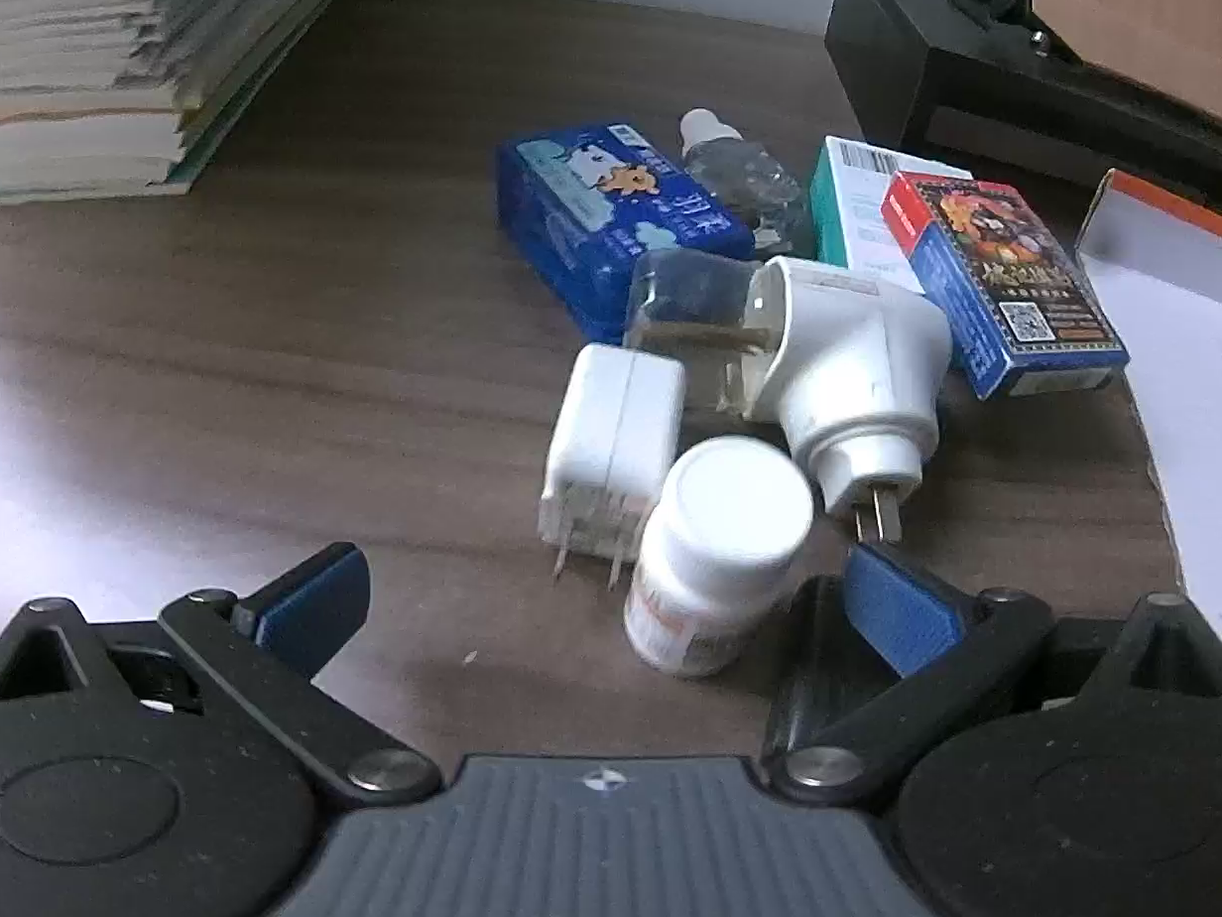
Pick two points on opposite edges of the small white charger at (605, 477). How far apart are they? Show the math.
Actual size ~ 5.3 cm
Edges: (588, 552), (636, 351)
Size in the image = sqrt((636 - 588)**2 + (552 - 351)**2) = 207 px
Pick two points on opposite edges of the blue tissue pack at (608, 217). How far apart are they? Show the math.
Actual size ~ 6.6 cm
Edges: (537, 274), (675, 164)
Size in the image = sqrt((675 - 537)**2 + (274 - 164)**2) = 176 px
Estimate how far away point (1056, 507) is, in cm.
21.8
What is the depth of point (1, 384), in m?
0.208
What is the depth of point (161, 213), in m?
0.280
